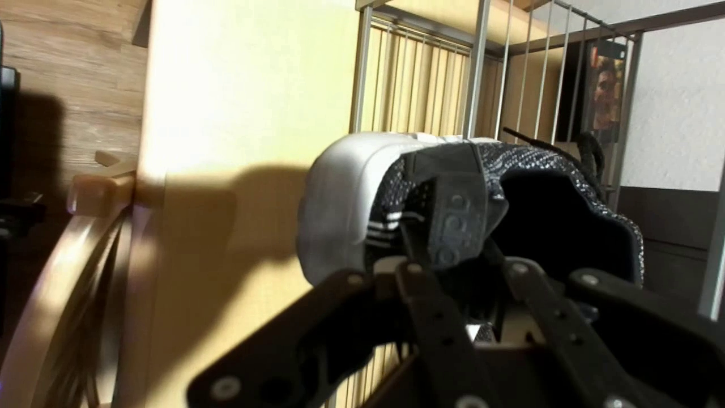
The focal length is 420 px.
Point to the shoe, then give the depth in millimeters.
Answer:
[340, 209], 167 millimeters

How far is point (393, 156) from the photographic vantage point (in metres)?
0.168

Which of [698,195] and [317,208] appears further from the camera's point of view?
[698,195]

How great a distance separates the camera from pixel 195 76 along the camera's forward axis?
1.496ft

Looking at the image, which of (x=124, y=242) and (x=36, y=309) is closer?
(x=36, y=309)

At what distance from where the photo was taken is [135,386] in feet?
1.532

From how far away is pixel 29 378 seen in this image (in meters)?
0.318

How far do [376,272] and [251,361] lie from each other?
0.056m

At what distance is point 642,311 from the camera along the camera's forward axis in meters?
0.104

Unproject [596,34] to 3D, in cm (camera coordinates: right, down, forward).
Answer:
(32.9, -24.3, 59.4)

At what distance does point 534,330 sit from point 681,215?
2.610ft

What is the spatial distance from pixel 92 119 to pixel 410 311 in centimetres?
123.6

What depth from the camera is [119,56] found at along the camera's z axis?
1.087m

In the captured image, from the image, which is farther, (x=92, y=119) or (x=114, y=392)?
(x=92, y=119)

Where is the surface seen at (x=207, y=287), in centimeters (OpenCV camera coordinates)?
(-18.9, 9.8, 49.6)

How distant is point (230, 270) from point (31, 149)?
2.742 ft

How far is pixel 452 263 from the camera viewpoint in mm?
141

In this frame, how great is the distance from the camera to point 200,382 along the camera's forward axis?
3.28 inches
